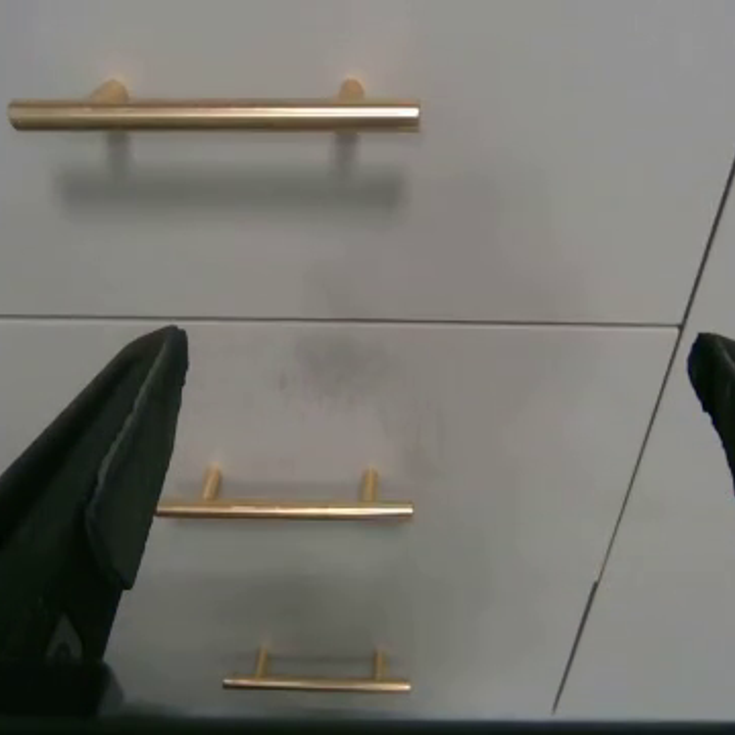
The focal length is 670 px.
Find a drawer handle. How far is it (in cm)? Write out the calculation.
Pixel: (346, 113)
Endpoints: (9, 106), (419, 106)
Size in pixels = 419 - 9 = 410 px
Actual size ≈ 15.0 cm
Distance from the camera = focal length * actual size / size in pixels = 670 * 15.0 / 410 = 24.5 cm
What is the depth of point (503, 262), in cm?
33.3
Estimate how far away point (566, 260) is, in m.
0.33
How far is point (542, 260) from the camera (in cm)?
33.3
